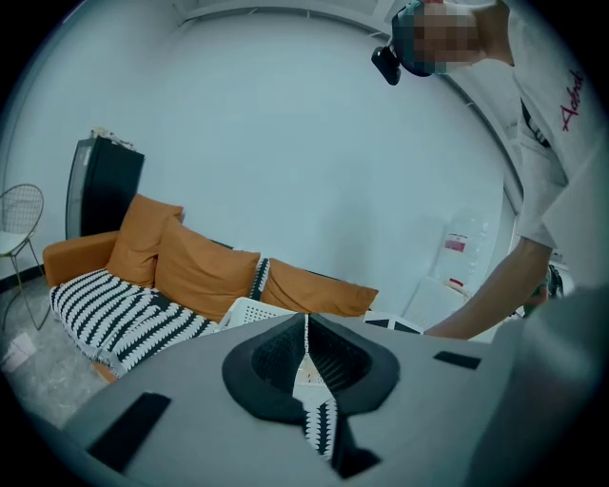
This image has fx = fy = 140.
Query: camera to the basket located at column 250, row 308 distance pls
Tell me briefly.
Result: Roughly 444 millimetres.
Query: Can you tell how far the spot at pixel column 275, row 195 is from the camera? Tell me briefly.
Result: I'd say 650 millimetres.
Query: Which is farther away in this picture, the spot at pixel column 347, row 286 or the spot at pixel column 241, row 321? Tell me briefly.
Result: That's the spot at pixel column 347, row 286.
